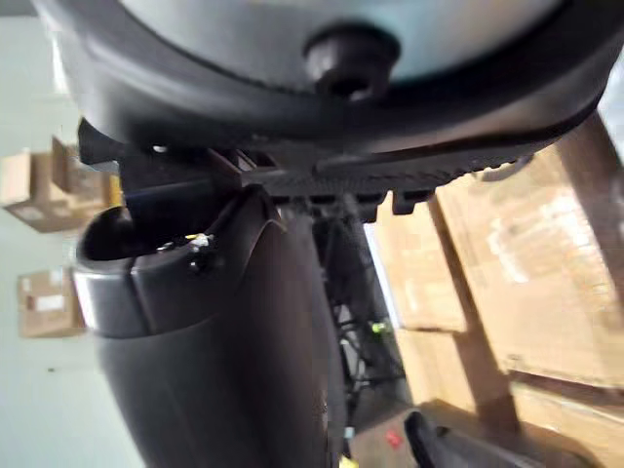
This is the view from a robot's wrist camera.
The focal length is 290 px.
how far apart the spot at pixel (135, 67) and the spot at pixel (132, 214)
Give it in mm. 29 mm.
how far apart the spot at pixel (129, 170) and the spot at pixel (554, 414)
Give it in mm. 366 mm.
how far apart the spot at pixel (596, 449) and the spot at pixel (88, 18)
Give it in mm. 387 mm.
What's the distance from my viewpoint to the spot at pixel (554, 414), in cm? 26.2 cm.
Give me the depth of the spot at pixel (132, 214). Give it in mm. 63 mm.
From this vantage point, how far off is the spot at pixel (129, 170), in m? 0.063 m.
